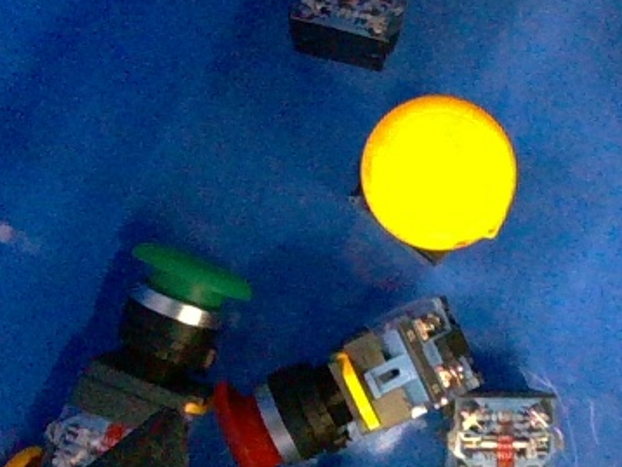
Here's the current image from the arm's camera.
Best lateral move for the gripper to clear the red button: right.
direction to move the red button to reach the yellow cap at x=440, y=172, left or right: right
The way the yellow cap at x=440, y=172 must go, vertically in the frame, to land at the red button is down.
